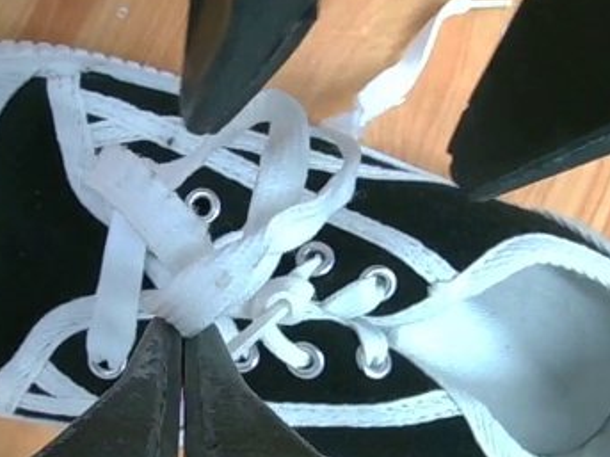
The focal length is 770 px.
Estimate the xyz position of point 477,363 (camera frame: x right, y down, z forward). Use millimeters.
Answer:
(48, 38, 227)

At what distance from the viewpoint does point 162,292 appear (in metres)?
0.13

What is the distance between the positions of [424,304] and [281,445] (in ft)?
0.32

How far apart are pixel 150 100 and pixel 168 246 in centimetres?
6.6

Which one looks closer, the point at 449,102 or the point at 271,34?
the point at 271,34

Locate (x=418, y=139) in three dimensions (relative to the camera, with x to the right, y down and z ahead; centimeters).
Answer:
(3.6, -2.9, 25.8)

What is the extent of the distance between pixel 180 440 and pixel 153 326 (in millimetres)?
45

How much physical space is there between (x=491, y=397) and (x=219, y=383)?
0.14 meters

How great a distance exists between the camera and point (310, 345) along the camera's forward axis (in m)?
0.17

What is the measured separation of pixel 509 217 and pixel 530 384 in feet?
0.20

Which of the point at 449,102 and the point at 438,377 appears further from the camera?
the point at 449,102

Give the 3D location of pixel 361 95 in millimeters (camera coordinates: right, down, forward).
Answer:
(17, -42, 246)

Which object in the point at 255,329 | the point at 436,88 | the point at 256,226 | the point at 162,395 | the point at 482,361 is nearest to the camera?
the point at 162,395

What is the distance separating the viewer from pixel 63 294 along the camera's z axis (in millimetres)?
170

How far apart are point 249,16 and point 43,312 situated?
0.10m

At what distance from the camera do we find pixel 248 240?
0.13 m

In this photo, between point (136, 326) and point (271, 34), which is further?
point (136, 326)

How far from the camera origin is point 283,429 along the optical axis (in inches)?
3.66

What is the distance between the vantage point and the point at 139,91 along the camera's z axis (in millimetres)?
184

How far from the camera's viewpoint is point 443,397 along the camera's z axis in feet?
0.57

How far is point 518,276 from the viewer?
22.8 centimetres

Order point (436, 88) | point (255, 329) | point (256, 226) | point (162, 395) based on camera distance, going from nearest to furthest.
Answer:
point (162, 395)
point (256, 226)
point (255, 329)
point (436, 88)

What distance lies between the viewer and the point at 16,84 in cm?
17.1
